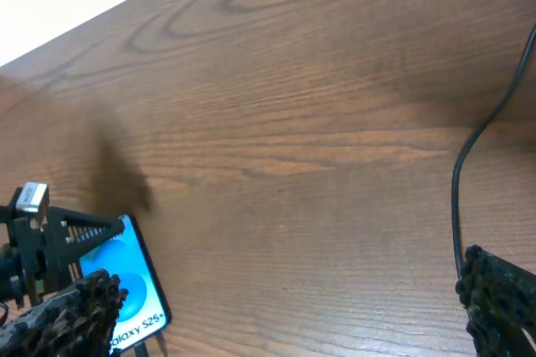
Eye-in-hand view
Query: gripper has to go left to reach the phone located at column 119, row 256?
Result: yes
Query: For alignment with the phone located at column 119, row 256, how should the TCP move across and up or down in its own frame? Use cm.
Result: 19.2cm to the left, then 20.6cm down
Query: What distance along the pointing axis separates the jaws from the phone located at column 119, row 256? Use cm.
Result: 26.2cm
